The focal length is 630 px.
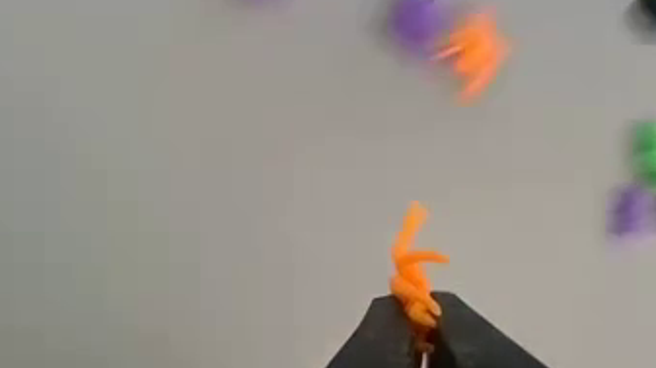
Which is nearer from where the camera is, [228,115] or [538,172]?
[228,115]

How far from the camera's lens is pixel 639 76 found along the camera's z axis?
1.015 feet

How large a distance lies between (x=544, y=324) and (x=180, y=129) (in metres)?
0.186

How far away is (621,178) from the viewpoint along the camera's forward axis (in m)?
0.305

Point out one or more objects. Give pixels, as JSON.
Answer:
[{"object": "tiny orange spider", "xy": [413, 265]}]

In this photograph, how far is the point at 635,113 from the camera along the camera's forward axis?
0.309 m

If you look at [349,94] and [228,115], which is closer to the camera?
[228,115]

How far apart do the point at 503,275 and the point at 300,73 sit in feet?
0.406

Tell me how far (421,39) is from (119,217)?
0.121 meters

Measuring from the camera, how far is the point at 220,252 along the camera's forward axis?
181 millimetres

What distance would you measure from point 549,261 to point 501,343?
0.673ft

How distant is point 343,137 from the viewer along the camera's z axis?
0.673 feet

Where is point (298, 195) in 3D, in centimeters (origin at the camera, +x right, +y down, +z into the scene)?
(-0.9, 0.4, 19.6)

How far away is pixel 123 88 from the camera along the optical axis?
0.536 ft

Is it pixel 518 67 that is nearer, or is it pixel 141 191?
pixel 141 191

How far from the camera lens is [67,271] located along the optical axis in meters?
0.157

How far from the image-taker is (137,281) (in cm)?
16.7

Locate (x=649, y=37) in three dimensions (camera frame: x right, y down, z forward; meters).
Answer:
(0.158, -0.072, 0.312)
